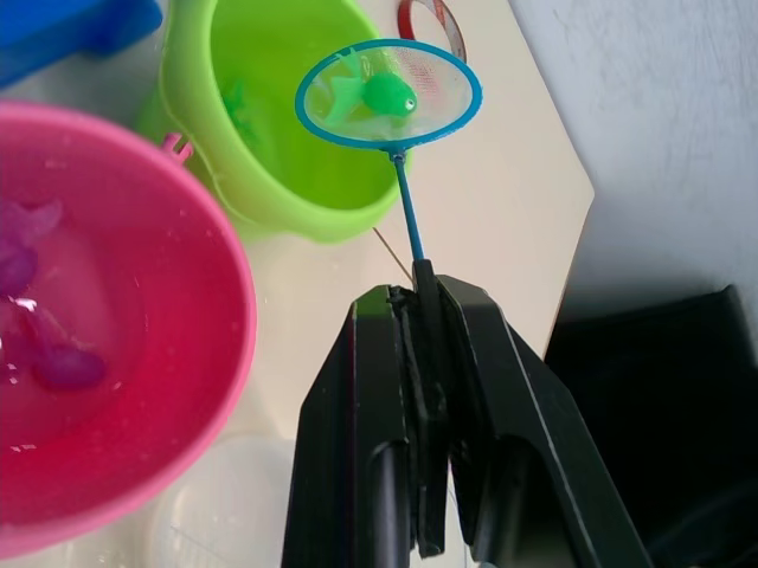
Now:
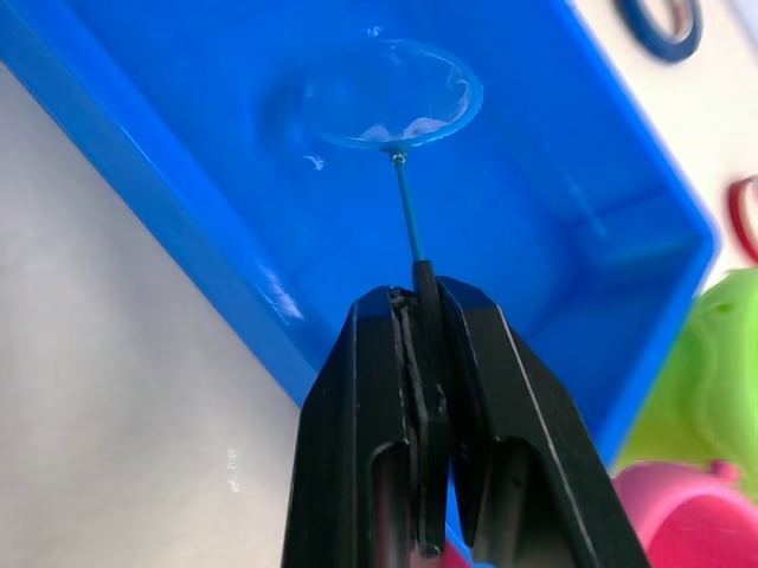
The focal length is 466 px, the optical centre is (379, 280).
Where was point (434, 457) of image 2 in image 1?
on the gripper
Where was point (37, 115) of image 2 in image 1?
out of view
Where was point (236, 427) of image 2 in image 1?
out of view
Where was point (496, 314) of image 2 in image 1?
on the gripper
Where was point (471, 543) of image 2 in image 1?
on the gripper
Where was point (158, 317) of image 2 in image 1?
out of view
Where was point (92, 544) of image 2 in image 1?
out of view
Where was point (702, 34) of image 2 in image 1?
out of view
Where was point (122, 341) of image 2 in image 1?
out of view
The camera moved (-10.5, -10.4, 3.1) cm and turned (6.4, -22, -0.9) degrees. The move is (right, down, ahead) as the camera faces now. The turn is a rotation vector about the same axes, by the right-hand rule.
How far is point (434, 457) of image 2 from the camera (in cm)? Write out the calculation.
Same point in image 1: it moves with the camera, so can't triangulate
Depth ≈ 6.3 cm
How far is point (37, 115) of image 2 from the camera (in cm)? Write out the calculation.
Same point in image 1: out of view, so can't triangulate
Depth ≈ 16.4 cm
